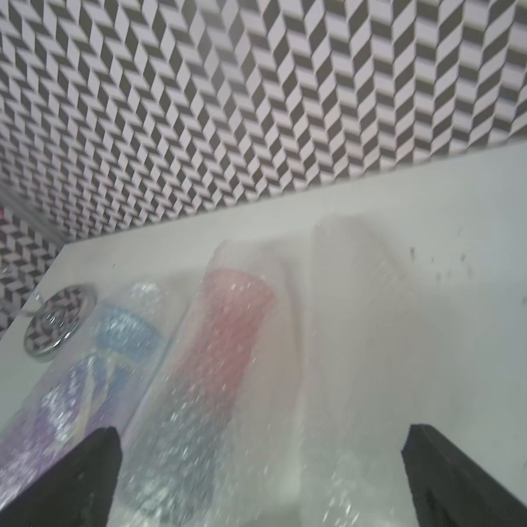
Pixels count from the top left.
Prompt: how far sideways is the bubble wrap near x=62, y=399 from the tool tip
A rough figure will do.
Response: left 8 in

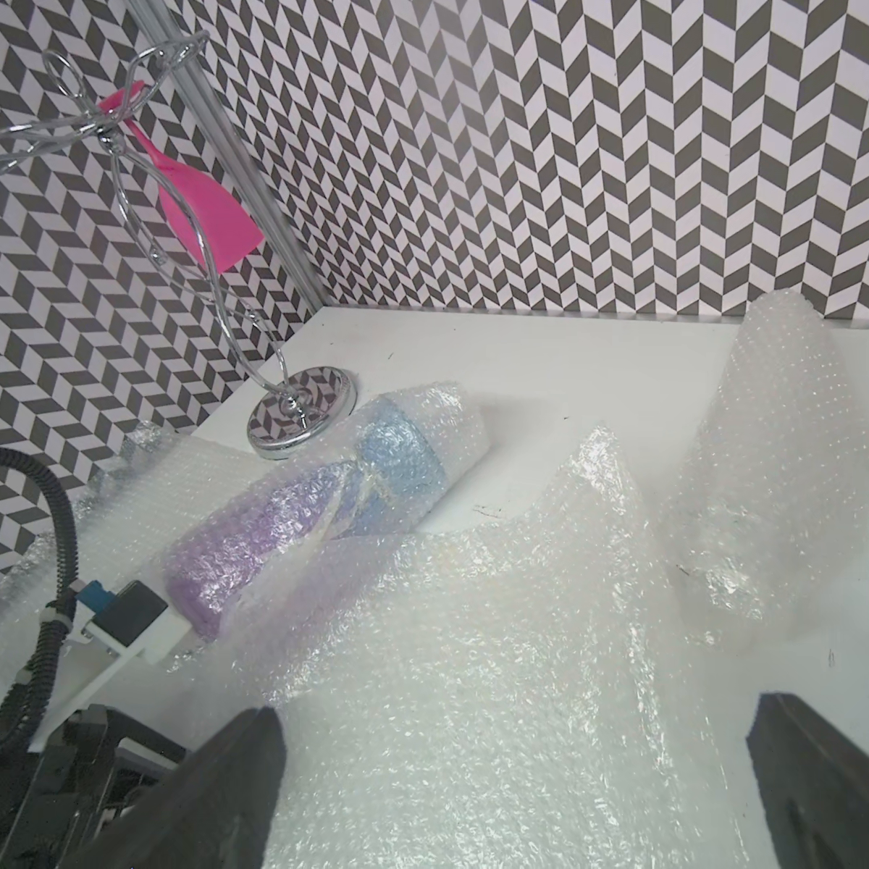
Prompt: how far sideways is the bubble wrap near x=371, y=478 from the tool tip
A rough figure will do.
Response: left 3 in

